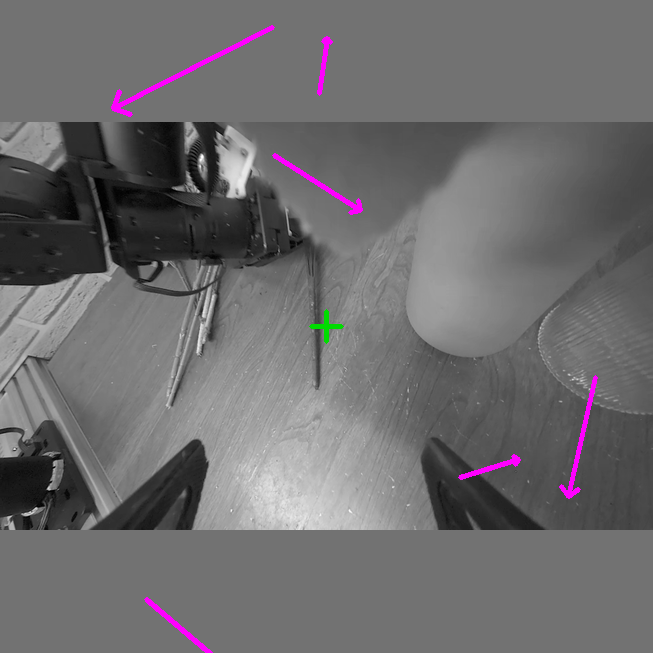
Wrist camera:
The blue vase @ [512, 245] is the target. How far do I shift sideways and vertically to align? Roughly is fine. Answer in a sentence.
To point right at the blue vase @ [512, 245], I need to shift 0.09 metres to the right and 0.07 metres up.

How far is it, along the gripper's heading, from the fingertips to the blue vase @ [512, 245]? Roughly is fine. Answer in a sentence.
Along the gripper's pointing direction, the blue vase @ [512, 245] lies ahead of the fingertips by 0.04 metres.

